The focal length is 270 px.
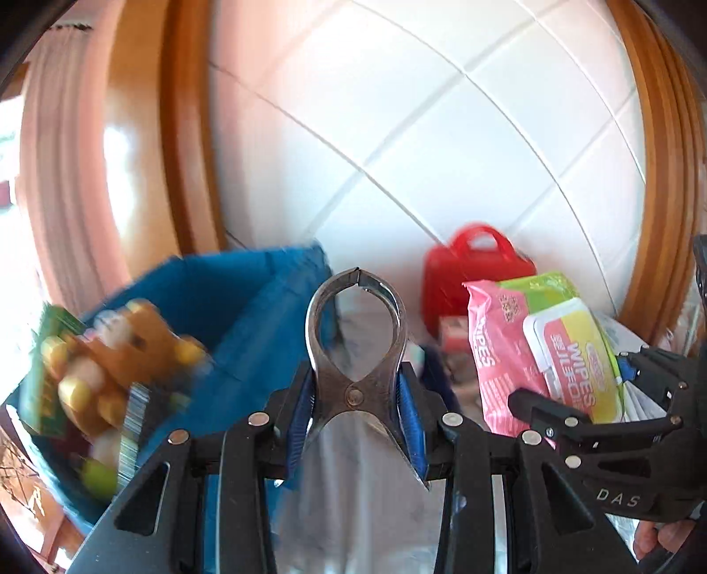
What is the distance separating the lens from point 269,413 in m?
0.081

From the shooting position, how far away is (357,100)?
58.0cm

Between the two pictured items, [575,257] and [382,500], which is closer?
[382,500]

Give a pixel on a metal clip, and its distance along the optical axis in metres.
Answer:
(355, 349), 0.731 metres

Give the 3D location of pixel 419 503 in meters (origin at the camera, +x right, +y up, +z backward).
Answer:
(0.110, -0.338, -0.341)

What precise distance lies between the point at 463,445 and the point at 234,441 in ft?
0.214

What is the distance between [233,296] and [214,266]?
0.285 ft

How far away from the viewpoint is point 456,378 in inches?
21.41

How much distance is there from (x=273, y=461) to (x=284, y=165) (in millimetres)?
769

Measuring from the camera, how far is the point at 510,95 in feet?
1.626

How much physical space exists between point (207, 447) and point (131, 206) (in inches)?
36.62

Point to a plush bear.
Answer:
(119, 353)

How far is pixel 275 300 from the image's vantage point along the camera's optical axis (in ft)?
1.162

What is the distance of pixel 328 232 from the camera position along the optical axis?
30.19 inches

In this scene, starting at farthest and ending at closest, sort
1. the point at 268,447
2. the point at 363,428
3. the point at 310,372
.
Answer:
the point at 363,428
the point at 310,372
the point at 268,447

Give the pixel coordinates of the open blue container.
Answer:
(248, 318)

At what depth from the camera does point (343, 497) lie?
36.2 centimetres

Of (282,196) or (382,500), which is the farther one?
(282,196)

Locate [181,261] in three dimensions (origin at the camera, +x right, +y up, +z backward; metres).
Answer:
(-0.438, 0.094, -0.595)

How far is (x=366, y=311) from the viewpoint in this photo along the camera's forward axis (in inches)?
34.22
